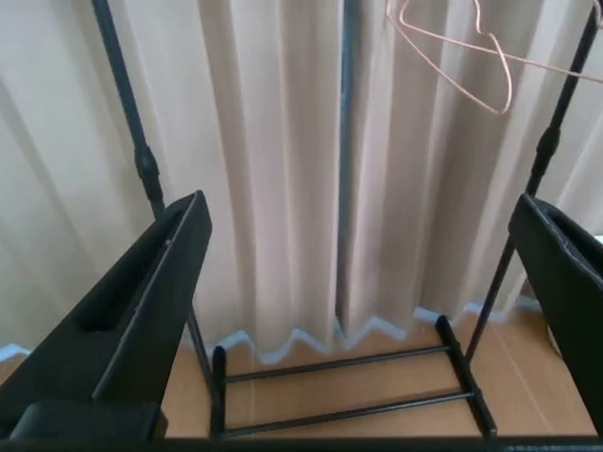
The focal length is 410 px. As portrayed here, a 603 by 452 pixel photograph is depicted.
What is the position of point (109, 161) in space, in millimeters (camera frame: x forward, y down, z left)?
(965, -147, 430)

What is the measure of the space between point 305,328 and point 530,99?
95.0 cm

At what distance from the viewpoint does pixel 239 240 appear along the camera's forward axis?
43.93 inches

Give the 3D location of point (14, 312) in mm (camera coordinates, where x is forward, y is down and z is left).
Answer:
(1246, 248, 821)

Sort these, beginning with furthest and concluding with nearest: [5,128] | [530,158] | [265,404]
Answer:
[265,404]
[530,158]
[5,128]

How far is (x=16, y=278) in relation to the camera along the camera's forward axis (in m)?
1.154

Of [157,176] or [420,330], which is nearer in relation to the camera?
[157,176]

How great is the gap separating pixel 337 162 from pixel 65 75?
1.854 ft

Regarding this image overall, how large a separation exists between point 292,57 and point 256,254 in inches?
19.70

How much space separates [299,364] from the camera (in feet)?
4.407

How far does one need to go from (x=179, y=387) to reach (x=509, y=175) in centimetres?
117.5

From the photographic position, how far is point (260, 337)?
131.0 cm

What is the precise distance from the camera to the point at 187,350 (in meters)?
1.411

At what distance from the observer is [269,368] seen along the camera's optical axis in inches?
52.63

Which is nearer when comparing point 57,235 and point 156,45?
point 156,45

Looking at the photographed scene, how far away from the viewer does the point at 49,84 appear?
823 millimetres

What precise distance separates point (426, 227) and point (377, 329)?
475 mm

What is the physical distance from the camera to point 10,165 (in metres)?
0.924

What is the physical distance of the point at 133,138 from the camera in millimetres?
670

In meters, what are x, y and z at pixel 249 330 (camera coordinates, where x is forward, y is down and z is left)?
(1.360, 0.342, 0.166)

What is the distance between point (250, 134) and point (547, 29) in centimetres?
64.9

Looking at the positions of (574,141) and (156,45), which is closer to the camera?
(156,45)

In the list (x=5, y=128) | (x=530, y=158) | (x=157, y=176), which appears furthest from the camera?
(x=530, y=158)
